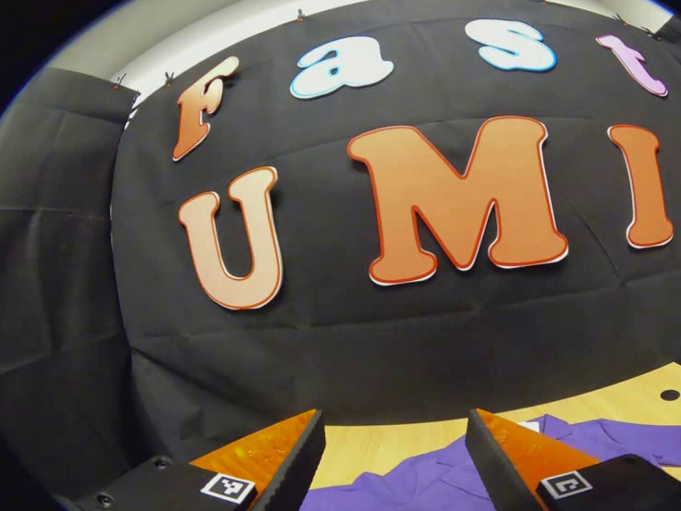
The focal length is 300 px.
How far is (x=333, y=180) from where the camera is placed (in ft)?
1.879

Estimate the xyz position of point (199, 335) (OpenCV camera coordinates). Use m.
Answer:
(-0.390, 0.229, 0.708)

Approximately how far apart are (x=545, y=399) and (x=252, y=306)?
2.492 feet

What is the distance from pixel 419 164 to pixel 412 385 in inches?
20.91

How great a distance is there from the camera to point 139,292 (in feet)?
2.397

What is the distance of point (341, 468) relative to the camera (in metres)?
0.465

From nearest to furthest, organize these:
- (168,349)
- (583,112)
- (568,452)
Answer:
(568,452)
(583,112)
(168,349)

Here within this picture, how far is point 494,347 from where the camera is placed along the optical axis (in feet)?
1.716

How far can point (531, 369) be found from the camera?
51.1cm

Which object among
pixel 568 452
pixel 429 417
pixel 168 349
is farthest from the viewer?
pixel 168 349

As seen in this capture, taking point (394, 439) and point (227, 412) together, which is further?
point (227, 412)

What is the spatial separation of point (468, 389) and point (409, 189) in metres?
0.510

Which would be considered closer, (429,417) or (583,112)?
(583,112)

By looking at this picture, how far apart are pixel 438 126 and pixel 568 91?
1.136 feet

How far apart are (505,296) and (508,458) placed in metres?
0.493

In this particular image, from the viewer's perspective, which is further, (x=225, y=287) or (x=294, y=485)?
(x=225, y=287)

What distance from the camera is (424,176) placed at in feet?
1.671

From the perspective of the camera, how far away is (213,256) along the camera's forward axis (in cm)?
68.0

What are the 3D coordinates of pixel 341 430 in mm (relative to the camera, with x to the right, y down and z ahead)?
(-16, 502, 635)

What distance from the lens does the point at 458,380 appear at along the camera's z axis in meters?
0.559

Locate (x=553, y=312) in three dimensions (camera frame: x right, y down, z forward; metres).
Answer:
(0.427, 0.123, 0.471)

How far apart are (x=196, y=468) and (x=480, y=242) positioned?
1.743 ft

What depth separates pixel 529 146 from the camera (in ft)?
1.465
